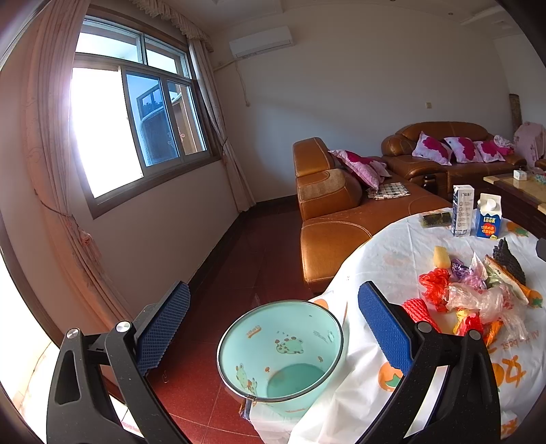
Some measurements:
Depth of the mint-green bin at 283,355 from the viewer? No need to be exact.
Approximately 0.5 m.
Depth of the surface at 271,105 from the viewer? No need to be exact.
Approximately 2.4 m.
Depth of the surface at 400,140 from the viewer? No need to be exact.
Approximately 2.1 m.
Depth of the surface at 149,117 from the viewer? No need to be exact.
Approximately 1.4 m.
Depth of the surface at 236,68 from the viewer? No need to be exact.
Approximately 2.3 m.
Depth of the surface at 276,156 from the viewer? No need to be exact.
Approximately 2.7 m.
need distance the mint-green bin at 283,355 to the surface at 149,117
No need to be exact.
The distance is about 1.9 m.
